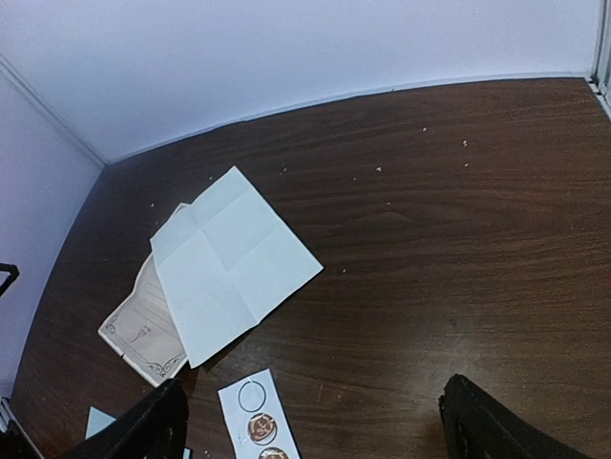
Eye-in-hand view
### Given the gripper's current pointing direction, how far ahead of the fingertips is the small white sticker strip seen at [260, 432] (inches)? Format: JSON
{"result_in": 4.0}

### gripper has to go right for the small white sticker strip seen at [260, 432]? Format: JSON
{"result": false}

